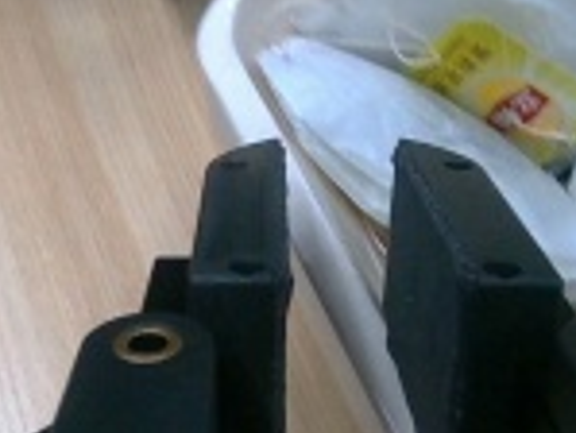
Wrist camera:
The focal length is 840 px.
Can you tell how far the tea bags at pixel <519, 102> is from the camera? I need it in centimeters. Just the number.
14.2
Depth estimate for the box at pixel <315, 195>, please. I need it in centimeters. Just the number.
10.6
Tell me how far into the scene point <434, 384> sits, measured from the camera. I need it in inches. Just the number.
3.2
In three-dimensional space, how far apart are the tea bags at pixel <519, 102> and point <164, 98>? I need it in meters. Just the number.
0.096
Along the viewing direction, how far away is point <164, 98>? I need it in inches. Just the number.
8.2
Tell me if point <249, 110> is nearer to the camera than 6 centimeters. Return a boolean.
false
